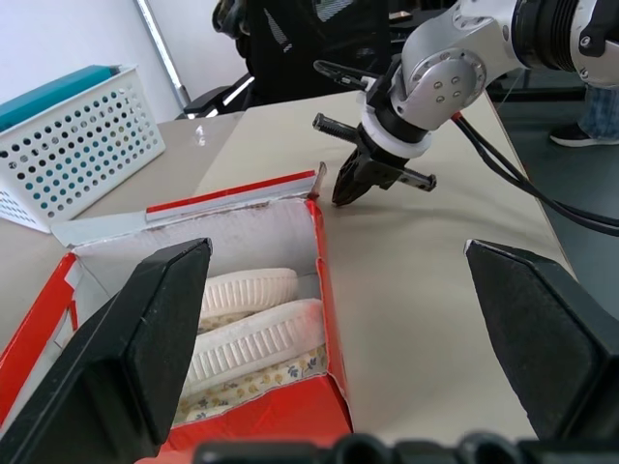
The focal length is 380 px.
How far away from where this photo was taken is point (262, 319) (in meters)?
0.234

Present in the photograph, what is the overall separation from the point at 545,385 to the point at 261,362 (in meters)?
0.181

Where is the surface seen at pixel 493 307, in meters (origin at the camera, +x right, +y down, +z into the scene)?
(0.043, 0.017, 0.087)

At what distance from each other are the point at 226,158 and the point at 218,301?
0.314 meters

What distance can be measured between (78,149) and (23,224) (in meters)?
0.140

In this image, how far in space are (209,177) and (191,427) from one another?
365 millimetres

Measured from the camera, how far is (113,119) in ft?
1.740

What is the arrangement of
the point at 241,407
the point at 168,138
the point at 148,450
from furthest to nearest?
the point at 168,138 → the point at 241,407 → the point at 148,450

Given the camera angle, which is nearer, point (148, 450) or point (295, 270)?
point (148, 450)

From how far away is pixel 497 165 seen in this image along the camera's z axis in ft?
1.150

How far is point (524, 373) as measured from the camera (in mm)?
75

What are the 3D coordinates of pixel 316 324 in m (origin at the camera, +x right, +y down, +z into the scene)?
(0.005, 0.055, 0.233)

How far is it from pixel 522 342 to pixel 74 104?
0.561 metres

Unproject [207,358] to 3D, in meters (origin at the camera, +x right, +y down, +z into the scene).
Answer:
(-0.061, 0.075, 0.229)

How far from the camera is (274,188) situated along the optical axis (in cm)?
28.8

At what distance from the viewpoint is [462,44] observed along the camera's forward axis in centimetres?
23.8

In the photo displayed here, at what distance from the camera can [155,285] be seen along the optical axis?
0.070m

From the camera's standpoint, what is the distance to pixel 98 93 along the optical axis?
1.648 feet

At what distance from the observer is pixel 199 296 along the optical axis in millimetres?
95

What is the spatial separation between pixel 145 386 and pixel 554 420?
0.233 feet

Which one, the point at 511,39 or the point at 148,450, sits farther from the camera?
the point at 511,39

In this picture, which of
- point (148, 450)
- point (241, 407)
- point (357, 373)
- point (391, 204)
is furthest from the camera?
point (391, 204)

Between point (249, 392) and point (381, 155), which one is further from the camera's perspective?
point (381, 155)
